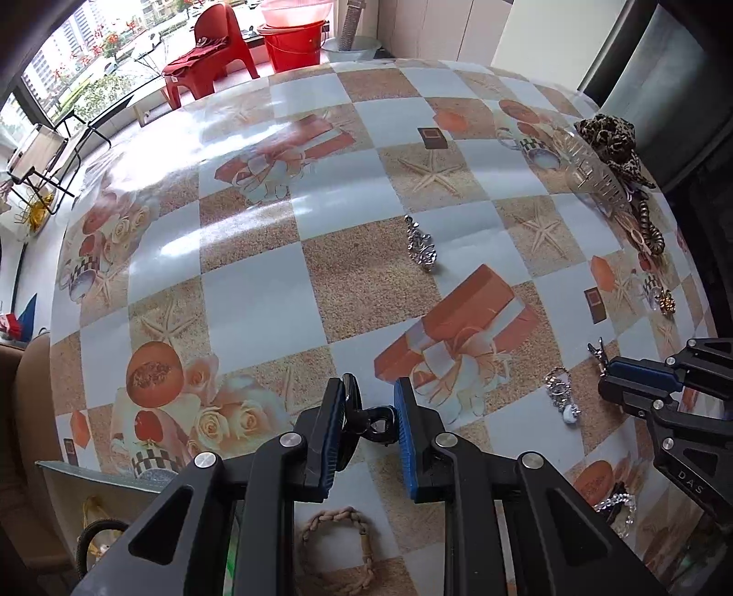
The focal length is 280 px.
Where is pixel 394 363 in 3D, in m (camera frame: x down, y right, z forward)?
(0.026, 0.013, 0.144)

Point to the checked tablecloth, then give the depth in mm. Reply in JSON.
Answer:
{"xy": [256, 294], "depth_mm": 151}

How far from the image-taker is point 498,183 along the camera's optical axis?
0.182 metres

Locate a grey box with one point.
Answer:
[91, 474]

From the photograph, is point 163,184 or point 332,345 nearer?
point 332,345

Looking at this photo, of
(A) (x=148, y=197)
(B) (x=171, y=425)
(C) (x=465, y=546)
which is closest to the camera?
(C) (x=465, y=546)

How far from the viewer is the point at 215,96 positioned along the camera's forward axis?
195mm

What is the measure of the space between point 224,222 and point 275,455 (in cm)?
15.1

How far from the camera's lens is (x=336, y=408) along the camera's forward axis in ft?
0.332

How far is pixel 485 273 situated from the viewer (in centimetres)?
16.1

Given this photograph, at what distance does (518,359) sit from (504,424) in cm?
3.8

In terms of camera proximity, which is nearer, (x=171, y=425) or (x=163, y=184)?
(x=171, y=425)

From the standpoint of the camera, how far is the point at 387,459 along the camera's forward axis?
0.131 meters

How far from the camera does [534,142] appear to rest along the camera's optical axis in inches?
7.90

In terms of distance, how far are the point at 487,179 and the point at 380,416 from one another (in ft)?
0.592

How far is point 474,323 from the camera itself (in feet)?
0.498

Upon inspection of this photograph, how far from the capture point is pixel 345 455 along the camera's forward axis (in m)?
0.117

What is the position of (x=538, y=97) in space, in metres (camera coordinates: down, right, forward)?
(-0.272, 0.213, 0.229)

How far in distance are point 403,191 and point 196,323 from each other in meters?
0.154

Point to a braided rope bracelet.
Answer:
[336, 549]
